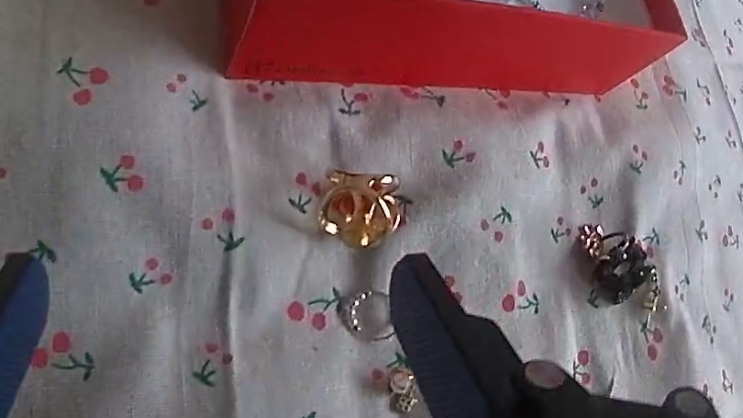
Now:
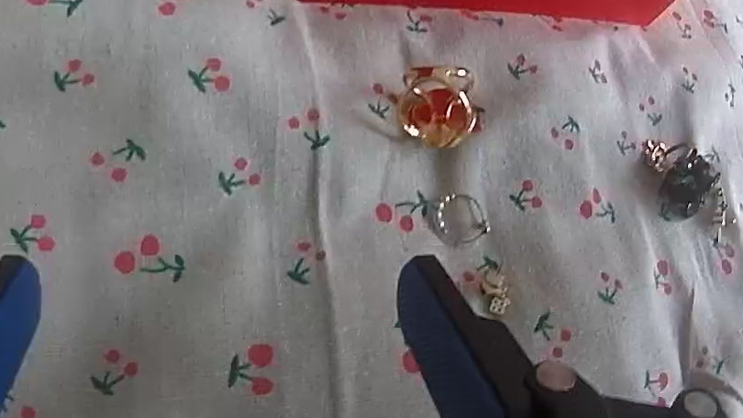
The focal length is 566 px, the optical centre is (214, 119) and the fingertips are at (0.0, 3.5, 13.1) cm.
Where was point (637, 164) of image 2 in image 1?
[570, 251]
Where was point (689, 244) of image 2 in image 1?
[615, 331]
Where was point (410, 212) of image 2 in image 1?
[323, 309]
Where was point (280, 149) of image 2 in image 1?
[192, 249]
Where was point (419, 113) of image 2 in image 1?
[341, 209]
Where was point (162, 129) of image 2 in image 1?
[73, 231]
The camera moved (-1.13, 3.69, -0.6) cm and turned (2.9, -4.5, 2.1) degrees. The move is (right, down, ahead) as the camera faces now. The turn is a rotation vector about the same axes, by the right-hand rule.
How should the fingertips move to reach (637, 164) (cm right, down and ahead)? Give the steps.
Match in image 1: (570, 251)
Lens distortion: too large to triangulate
Depth ≈ 17.2 cm
Right of the camera ≈ 16.2 cm
Down from the camera ≈ 1.7 cm
Offset = (right, down, depth) - fingertips = (16.2, 1.7, 17.2) - (0.0, 3.5, 13.1) = (16.2, -1.8, 4.1) cm
Would closing now pinch that exact spot? no
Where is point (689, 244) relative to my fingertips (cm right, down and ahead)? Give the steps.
Match in image 1: (615, 331)
Lens distortion: too large to triangulate
Depth ≈ 15.8 cm
Right of the camera ≈ 18.5 cm
Down from the camera ≈ 4.9 cm
Offset = (right, down, depth) - fingertips = (18.5, 4.9, 15.8) - (0.0, 3.5, 13.1) = (18.5, 1.4, 2.7) cm
Would closing now pinch that exact spot? no
